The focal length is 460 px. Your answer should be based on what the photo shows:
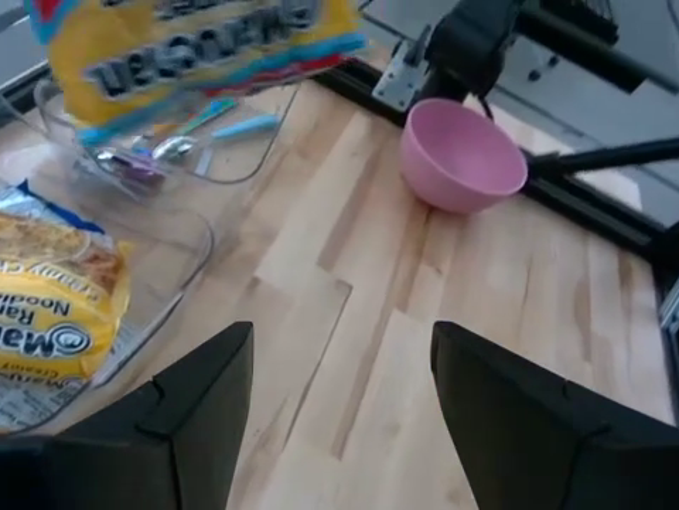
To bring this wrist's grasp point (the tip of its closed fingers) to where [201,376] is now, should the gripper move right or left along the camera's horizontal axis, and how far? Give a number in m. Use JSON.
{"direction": "left", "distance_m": 0.025}

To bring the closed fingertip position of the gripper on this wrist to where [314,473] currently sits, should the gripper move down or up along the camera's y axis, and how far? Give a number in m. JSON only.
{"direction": "down", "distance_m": 0.139}

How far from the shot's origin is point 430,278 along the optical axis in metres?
0.487

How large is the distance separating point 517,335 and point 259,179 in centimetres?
31.2

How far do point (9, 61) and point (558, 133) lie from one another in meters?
2.741

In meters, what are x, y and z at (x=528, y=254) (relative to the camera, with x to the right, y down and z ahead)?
(0.226, -0.001, 0.570)

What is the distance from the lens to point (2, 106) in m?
0.399

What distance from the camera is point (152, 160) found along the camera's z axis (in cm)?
43.8

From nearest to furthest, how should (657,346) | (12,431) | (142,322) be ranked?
(12,431) → (142,322) → (657,346)

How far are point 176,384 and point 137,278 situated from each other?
0.329 meters

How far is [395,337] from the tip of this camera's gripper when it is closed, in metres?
0.326

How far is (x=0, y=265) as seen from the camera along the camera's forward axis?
24.1 cm

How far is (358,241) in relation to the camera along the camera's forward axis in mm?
480

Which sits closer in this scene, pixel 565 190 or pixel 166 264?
pixel 166 264

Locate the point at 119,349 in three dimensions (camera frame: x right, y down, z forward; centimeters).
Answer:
(-13.2, 5.6, 26.4)

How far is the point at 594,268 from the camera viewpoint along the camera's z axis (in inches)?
23.69

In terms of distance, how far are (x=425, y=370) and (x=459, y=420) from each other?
13.24 inches

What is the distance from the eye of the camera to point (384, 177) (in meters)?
0.554

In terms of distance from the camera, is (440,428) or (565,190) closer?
(440,428)

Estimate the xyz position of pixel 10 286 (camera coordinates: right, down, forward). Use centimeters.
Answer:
(-17.8, 1.7, 23.3)

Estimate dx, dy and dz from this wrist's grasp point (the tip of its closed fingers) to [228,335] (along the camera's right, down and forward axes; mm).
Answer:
(-25, -3, -14)

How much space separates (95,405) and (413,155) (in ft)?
1.254

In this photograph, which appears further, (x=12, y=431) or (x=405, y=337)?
(x=405, y=337)

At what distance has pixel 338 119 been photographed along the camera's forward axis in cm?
58.9

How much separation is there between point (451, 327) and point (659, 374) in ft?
1.804

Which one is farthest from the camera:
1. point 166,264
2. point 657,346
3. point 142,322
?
point 657,346

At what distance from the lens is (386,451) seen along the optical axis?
1.187ft
